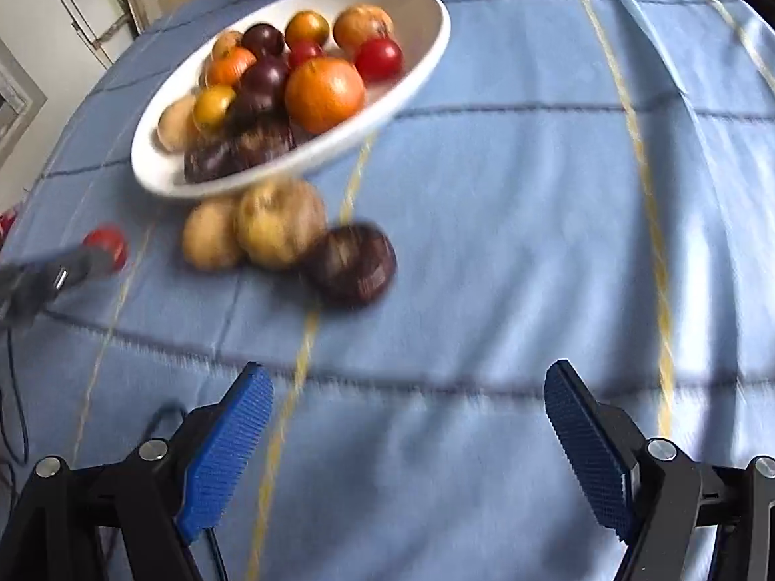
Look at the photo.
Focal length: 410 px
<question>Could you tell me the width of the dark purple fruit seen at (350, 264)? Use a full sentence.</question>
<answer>The dark purple fruit seen at (350, 264) is approximately 0.038 m in width.</answer>
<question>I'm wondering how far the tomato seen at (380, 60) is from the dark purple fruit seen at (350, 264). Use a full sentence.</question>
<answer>The estimated distance from the tomato seen at (380, 60) to the dark purple fruit seen at (350, 264) is 0.143 m.</answer>
